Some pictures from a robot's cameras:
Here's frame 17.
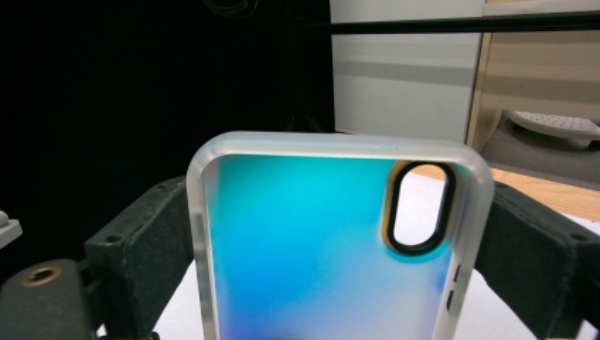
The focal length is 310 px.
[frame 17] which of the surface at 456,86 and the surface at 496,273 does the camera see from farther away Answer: The surface at 456,86.
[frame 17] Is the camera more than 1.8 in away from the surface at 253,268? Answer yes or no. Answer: Yes.
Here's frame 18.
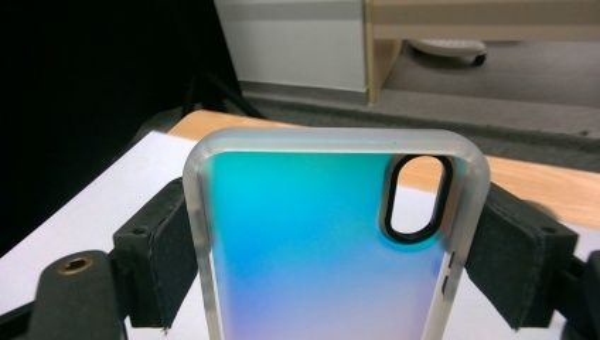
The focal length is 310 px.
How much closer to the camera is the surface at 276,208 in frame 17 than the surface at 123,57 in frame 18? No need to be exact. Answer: 46 in.
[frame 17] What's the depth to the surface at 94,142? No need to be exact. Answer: 39 in.
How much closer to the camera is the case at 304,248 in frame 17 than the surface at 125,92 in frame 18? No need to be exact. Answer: 48 in.
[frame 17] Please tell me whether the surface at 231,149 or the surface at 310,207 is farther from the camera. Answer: The surface at 310,207.
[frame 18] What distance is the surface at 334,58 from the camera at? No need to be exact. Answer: 57 in.
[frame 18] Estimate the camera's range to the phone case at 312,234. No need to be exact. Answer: 3 in.
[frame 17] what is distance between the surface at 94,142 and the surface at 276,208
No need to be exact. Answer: 44 in.
